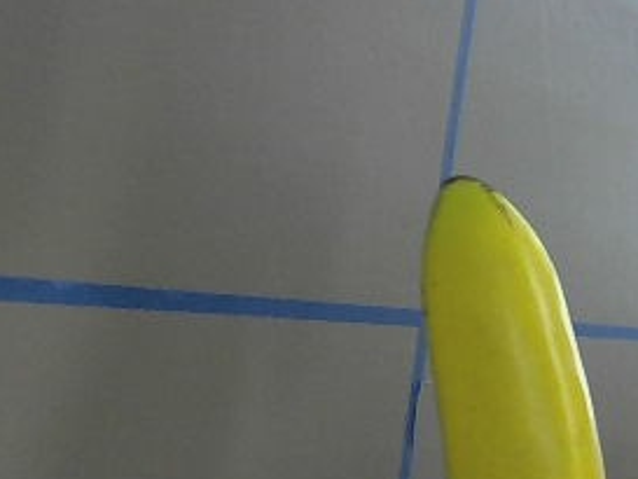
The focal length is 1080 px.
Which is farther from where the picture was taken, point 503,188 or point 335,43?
point 503,188

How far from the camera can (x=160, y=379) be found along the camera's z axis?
49.4 cm

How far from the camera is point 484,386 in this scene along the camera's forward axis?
0.899ft

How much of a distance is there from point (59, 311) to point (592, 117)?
468 millimetres

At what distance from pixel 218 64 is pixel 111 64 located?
64 millimetres

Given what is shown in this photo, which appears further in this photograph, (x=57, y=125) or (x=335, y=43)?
(x=335, y=43)

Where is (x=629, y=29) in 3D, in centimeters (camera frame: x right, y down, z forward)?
(23.2, -15.8, 81.5)

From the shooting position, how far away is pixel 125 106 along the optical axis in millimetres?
460

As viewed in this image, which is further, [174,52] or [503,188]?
[503,188]

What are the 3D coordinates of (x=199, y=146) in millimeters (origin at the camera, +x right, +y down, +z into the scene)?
(-55, -43, 497)

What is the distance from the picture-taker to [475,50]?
663mm

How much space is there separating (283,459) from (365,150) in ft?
0.551

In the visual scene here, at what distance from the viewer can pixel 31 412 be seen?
44.2cm

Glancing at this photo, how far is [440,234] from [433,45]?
36.5 cm

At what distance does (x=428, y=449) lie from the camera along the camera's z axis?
66.6 centimetres

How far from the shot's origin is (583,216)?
2.590 ft

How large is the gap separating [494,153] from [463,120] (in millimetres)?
43

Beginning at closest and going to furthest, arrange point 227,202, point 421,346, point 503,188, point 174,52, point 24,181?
point 24,181
point 174,52
point 227,202
point 421,346
point 503,188

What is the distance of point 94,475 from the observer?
471mm

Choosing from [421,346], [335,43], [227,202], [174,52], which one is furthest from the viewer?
[421,346]

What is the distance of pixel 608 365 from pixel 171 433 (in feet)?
1.453

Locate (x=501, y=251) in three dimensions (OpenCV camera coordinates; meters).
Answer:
(0.046, 0.003, 0.277)

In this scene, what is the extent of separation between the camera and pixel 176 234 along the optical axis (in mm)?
492
